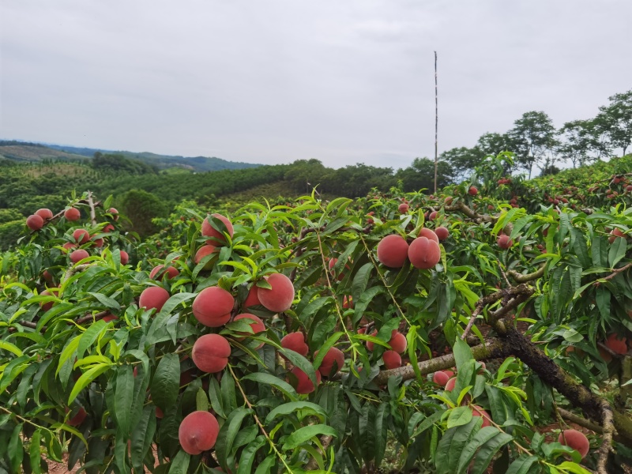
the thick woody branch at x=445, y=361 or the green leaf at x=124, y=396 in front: the green leaf
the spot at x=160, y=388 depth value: 0.846 m
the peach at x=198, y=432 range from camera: 0.855 m
